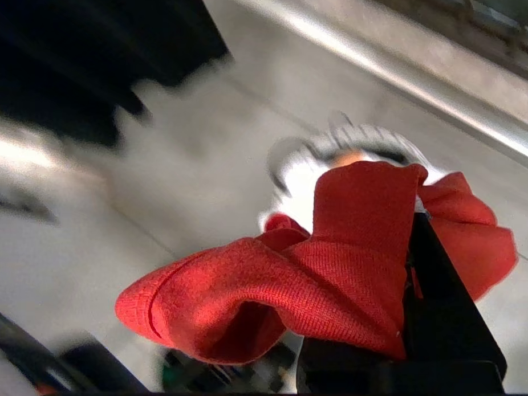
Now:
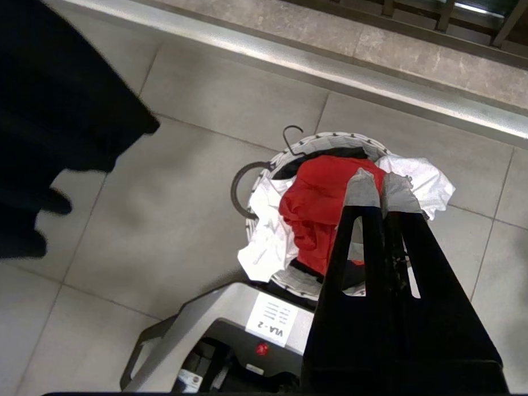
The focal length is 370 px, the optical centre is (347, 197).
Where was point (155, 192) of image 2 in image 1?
[211, 148]
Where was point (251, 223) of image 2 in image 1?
[278, 191]
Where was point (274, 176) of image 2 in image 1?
[313, 156]
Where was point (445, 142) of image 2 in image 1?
[491, 167]
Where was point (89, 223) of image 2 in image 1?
[148, 161]
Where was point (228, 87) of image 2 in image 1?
[298, 67]
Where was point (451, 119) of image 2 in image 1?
[504, 146]
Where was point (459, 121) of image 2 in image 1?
[511, 149]
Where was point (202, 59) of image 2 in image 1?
[281, 37]
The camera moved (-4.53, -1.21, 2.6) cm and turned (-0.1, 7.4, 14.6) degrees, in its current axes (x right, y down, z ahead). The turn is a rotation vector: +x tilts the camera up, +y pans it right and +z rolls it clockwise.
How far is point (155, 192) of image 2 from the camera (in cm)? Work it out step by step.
In image 1: (211, 148)
Lens distortion: small
With the camera's turn undone = (211, 148) rotated by (0.1, -7.4, -14.6) degrees = (145, 189)
Shift in x = 145 - 155 = -10 px
Pixels from centre = 145 - 347 = -202 px
Depth = (focal length * move right - pixels from centre * move ahead) / shift = (370 * (-4.53) - (-202) * 2.6) / (-10) = (-1676.1 - (-525.2)) / (-10) = -1150.9 / (-10) = 115.1 cm
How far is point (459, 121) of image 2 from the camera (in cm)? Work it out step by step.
In image 1: (511, 149)
Lens distortion: small
With the camera's turn undone = (511, 149) rotated by (0.1, -7.4, -14.6) degrees = (441, 118)
Shift in x = 441 - 459 = -18 px
Pixels from centre = 441 - 347 = 94 px
Depth = (focal length * move right - pixels from centre * move ahead) / shift = (370 * (-4.53) - 94 * 2.6) / (-18) = (-1676.1 - 244.4) / (-18) = -1920.5 / (-18) = 106.7 cm
